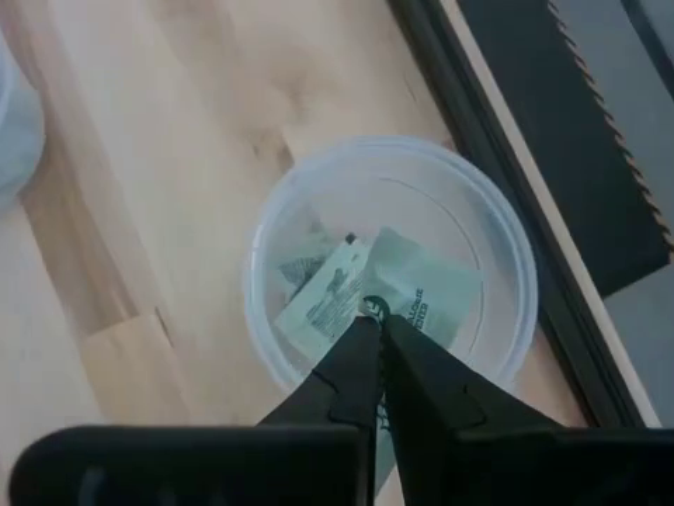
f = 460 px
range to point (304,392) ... 7.0cm
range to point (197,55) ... 25.2cm
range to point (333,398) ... 6.8cm
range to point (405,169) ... 18.1cm
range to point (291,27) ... 26.7cm
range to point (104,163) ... 23.0cm
